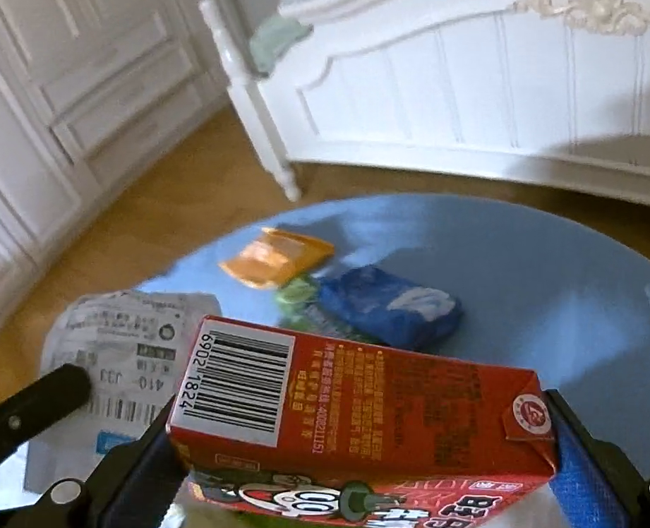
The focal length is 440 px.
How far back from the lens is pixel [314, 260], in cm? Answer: 29.4cm
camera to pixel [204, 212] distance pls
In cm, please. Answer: 156.1cm
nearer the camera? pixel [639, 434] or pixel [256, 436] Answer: pixel [256, 436]
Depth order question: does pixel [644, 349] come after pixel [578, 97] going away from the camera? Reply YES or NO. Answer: NO
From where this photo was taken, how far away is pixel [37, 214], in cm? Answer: 168.1cm
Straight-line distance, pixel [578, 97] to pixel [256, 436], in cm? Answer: 84.7cm
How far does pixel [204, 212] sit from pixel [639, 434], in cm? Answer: 155.1cm
